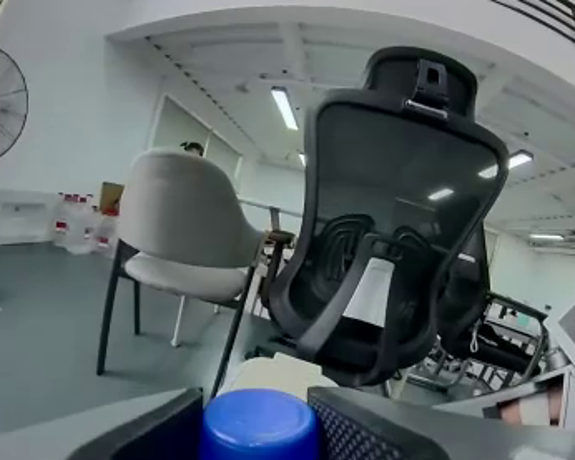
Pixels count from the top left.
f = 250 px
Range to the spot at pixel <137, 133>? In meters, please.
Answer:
3.159 meters
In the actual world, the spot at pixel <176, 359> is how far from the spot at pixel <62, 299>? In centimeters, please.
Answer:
83.0 centimeters
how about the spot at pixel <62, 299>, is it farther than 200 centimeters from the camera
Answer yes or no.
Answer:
no
